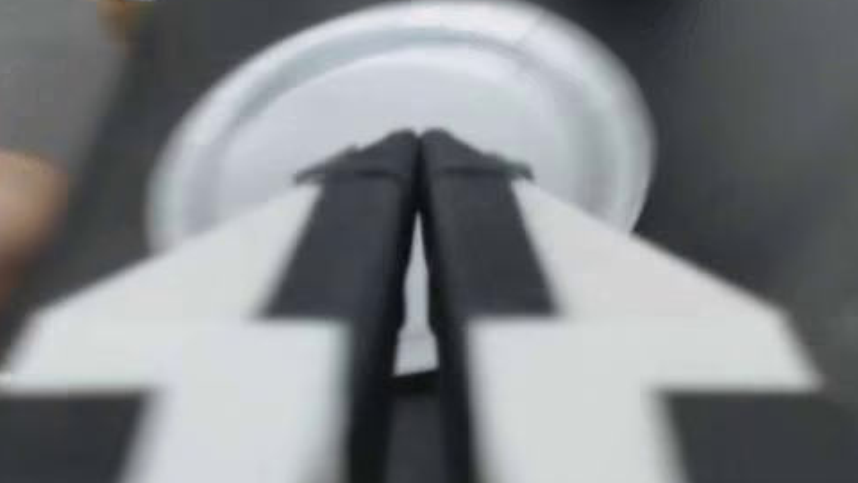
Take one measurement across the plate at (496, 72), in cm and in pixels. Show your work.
Actual span ~ 27.2 cm
Edge pixels: (175, 129), (644, 107)
Span in pixels = sqrt((644 - 175)**2 + (129 - 107)**2) = 470 px
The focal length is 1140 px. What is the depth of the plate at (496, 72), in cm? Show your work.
Depth = focal length * actual span / span in pixels = 1140 * 27.2 / 470 = 66.0 cm
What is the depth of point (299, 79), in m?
0.689
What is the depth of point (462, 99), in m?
0.657
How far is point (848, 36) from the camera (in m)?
0.660
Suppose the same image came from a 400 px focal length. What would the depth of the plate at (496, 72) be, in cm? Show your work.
Depth = focal length * actual span / span in pixels = 400 * 27.2 / 470 = 23.1 cm
